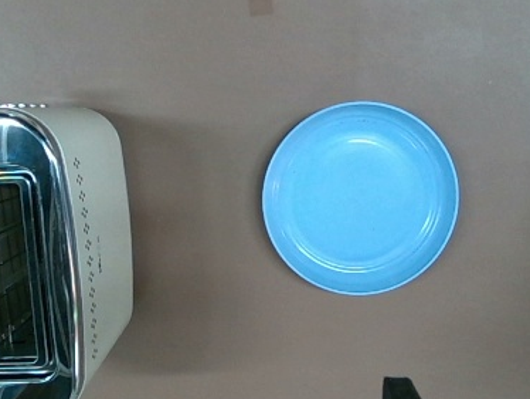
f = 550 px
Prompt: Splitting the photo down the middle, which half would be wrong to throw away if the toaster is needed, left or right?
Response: Left

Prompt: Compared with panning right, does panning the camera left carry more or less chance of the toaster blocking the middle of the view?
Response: More

